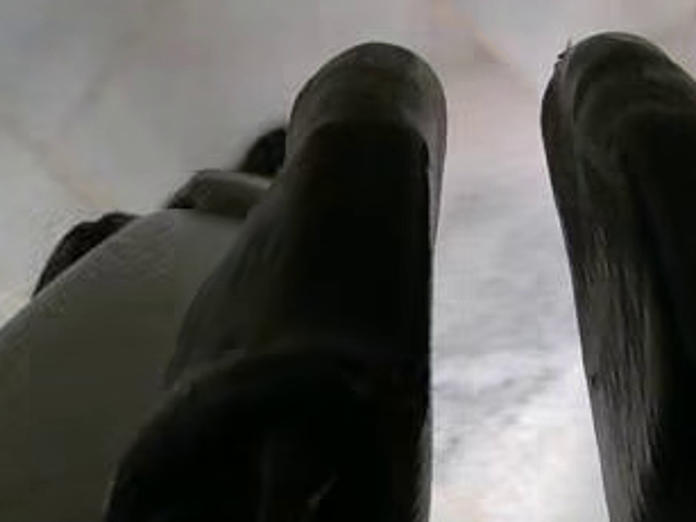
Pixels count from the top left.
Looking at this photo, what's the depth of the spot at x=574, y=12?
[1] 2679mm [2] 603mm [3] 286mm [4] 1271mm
2
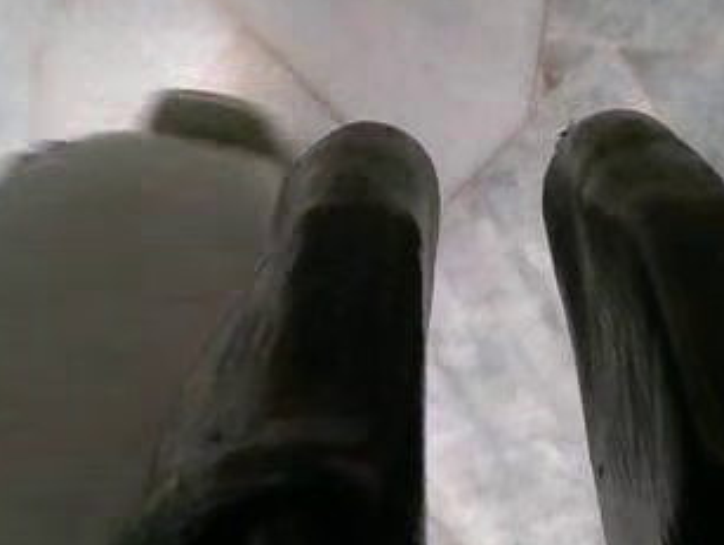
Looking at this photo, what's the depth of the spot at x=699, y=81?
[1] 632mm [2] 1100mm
1
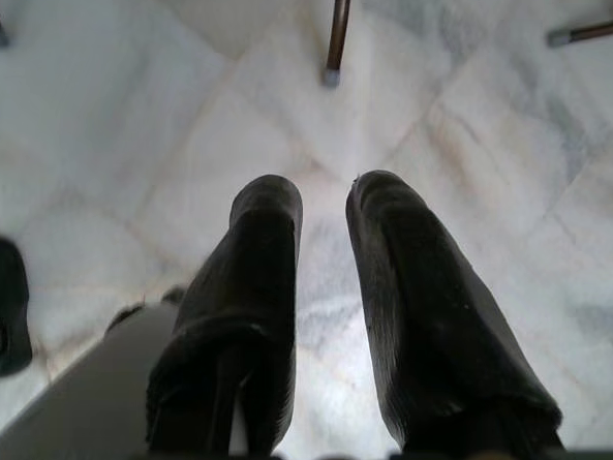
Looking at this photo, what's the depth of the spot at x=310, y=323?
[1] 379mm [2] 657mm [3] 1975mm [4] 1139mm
2
